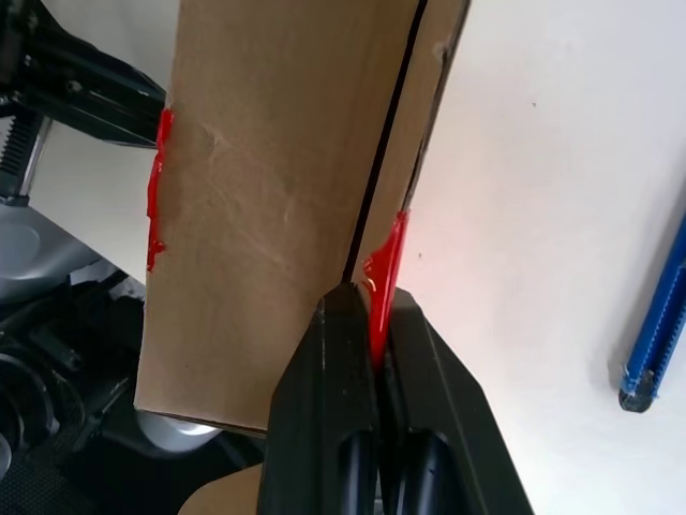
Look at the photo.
Tell me the distance from the camera to pixel [170, 339]. (Unit: meters) Reply in plain English.
Answer:
The camera is 0.115 meters from pixel [170, 339].
Please compare pixel [555, 106] and pixel [252, 209] and say which is nearer to the camera. Reply in plain English.
Answer:
The closer one is pixel [252, 209].
Pixel [16, 297] and pixel [76, 79]: which one is nearer to the camera? Reply in plain English.
Answer:
Pixel [76, 79] is in front.
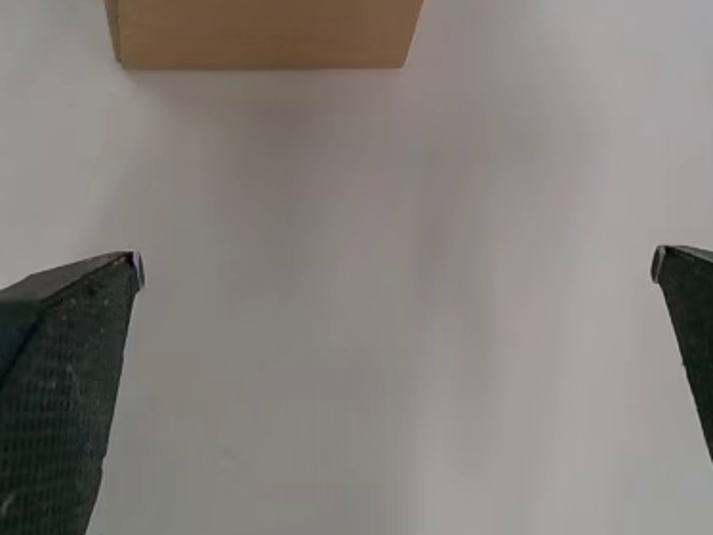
Tell me the distance from the camera to pixel [79, 212]. (Unit: meters) Reply in plain English.
Answer:
The camera is 0.189 meters from pixel [79, 212].
Please compare pixel [414, 73] and pixel [511, 317] and say which is nearer to the camera. Reply in plain English.
Answer:
The closer one is pixel [511, 317].
Pixel [355, 244] and pixel [378, 98]: which one is nearer to the camera? Reply in plain English.
Answer:
Pixel [355, 244] is in front.
